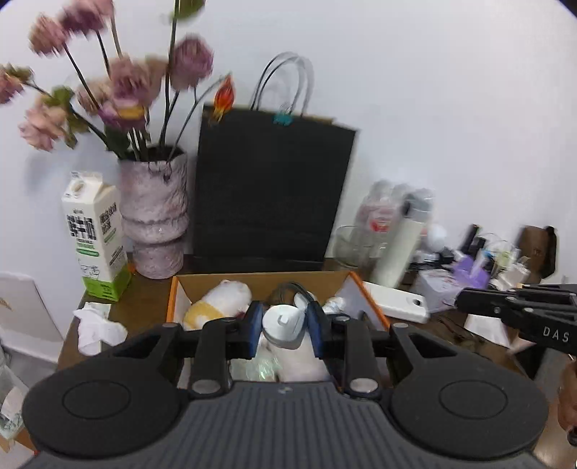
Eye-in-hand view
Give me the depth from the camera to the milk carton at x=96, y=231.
335mm
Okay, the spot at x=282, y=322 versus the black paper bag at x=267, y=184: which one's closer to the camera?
The spot at x=282, y=322
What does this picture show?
It shows a cluttered table with a vase of flowers, a carton, a black bag and an open box of items, with a black gripper in the foreground.
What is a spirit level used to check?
It is used to check whether a surface is perfectly horizontal or vertical.
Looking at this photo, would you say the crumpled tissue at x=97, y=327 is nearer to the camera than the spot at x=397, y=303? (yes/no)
Yes
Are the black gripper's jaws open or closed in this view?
Nearly or fully closed
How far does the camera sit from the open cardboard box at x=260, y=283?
458mm
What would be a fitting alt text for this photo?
A black robot gripper in front of an open box of assorted items on a cluttered table.
